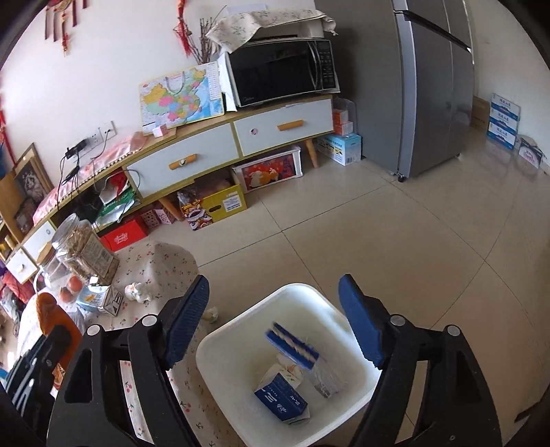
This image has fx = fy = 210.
Estimate the camera's range to the spot at pixel [305, 280]. Roughly is fine.
Answer:
The spot at pixel [305, 280] is at a depth of 644 millimetres.
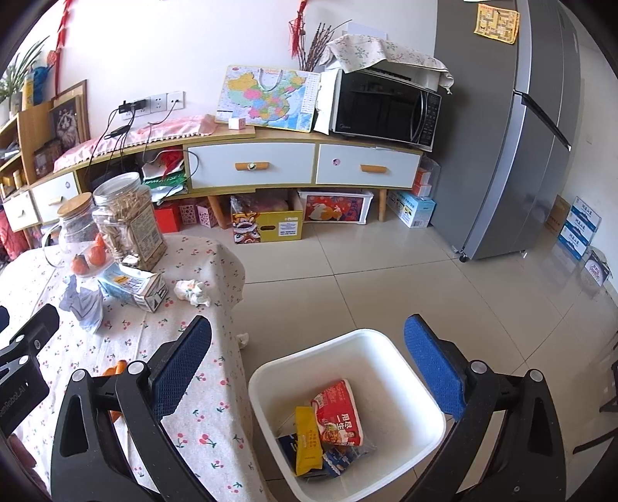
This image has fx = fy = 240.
Estimate the camera's range to the spot at pixel [340, 234]. Roughly is fine.
Answer:
The spot at pixel [340, 234] is at a depth of 1042 millimetres.
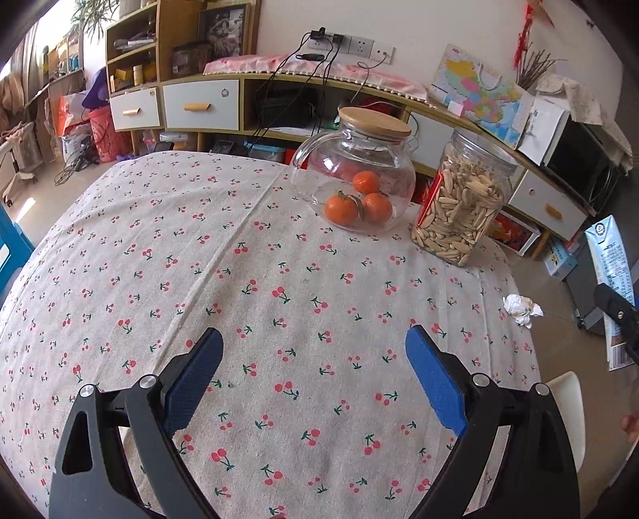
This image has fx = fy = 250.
Estimate the camera's range to the spot at pixel [453, 351]. Roughly is fine.
Answer:
The spot at pixel [453, 351] is at a depth of 204 millimetres.
